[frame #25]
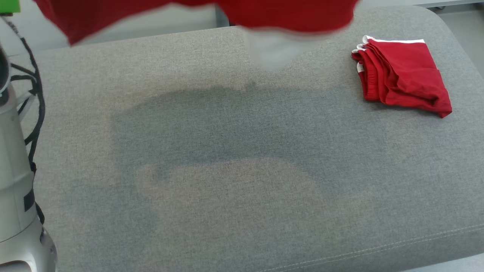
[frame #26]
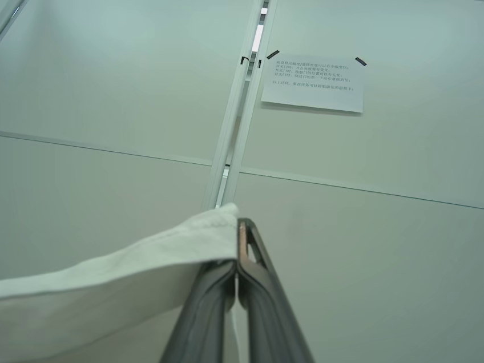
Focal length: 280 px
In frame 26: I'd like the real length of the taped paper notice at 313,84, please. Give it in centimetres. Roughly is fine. Approximately 31 cm.
